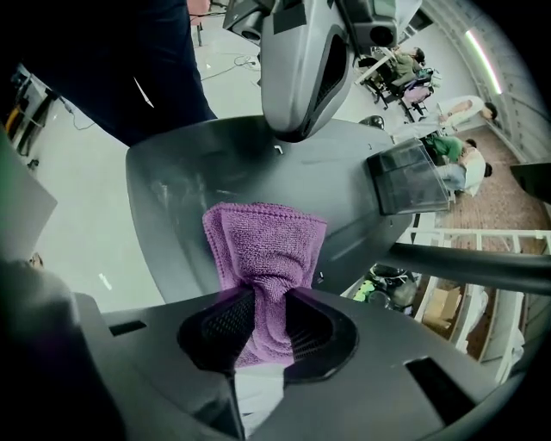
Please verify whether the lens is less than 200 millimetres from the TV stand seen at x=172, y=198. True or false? true
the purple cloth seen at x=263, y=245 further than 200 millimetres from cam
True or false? false
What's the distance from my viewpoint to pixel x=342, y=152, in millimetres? 156 millimetres
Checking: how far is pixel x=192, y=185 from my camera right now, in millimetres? 96 millimetres
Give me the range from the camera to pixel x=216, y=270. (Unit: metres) 0.100 metres
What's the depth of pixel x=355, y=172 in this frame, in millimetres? 162 millimetres
